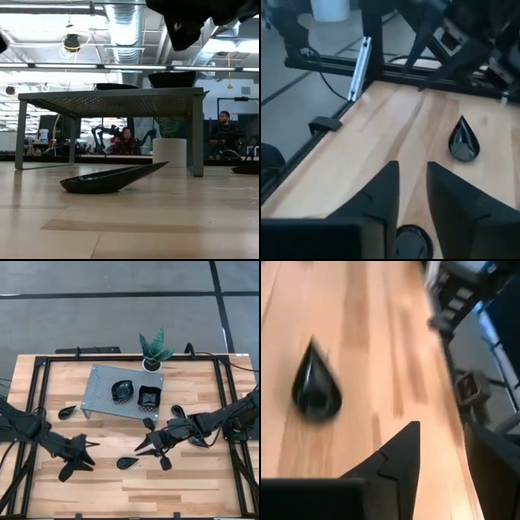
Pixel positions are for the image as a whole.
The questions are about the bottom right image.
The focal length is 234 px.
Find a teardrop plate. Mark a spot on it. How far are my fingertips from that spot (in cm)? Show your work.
Where the fingertips would meet: at (444, 433), depth ≈ 11.0 cm
Teardrop plate: at (315, 390), depth ≈ 24.9 cm
Forward = object depth - fingertip depth = 24.9 - 11.0 = 13.9 cm
Right of the fingertips ≈ -12.6 cm
Down from the fingertips ≈ -2.1 cm
Straight-line distance = √(forward² + right² + down²) = √(13.9² + (-12.6)² + (-2.1)²) = 18.9 cm
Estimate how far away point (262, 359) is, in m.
0.248
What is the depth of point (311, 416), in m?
0.237
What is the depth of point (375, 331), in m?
0.367
